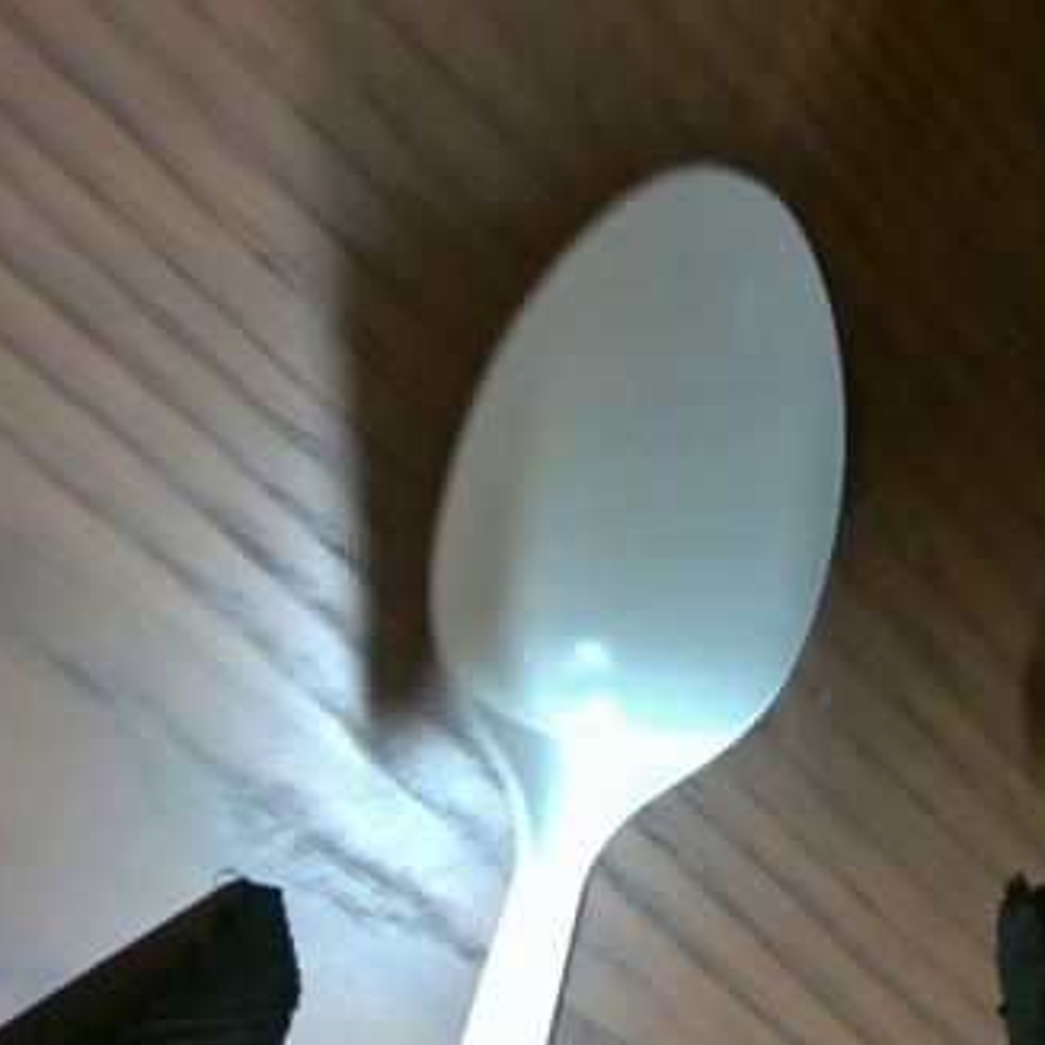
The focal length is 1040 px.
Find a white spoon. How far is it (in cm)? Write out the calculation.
Position in the image: (637, 522)
Edges: (433, 628), (774, 696)
Size in pixels = sqrt((774 - 433)**2 + (696 - 628)**2) = 348 px
Actual size ~ 3.6 cm
Depth = focal length * actual size / size in pixels = 1040 * 3.6 / 348 = 10.8 cm
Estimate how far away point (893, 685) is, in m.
0.109
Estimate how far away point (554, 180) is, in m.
0.092
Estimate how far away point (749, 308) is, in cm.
9.5
